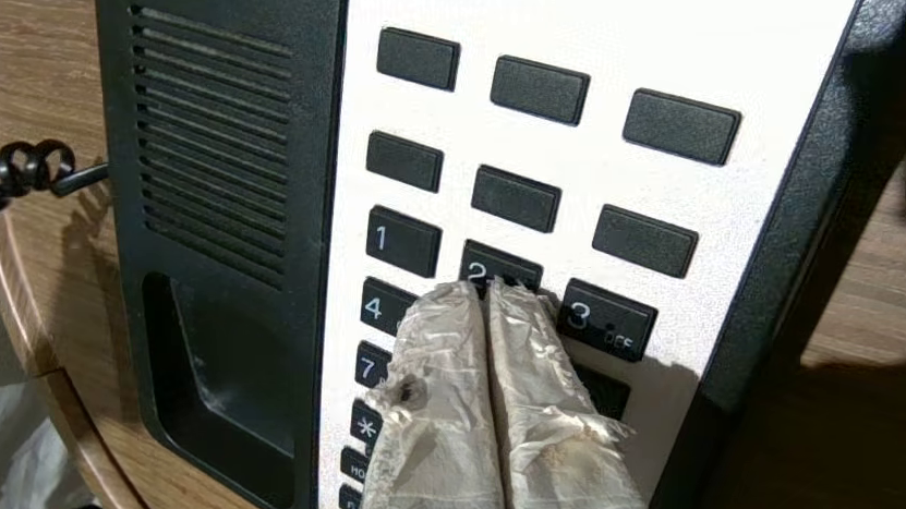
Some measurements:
- Next: the black phone handset at pixel (31, 168) or the keypad at pixel (607, 320), which is closer to the camera?
= keypad
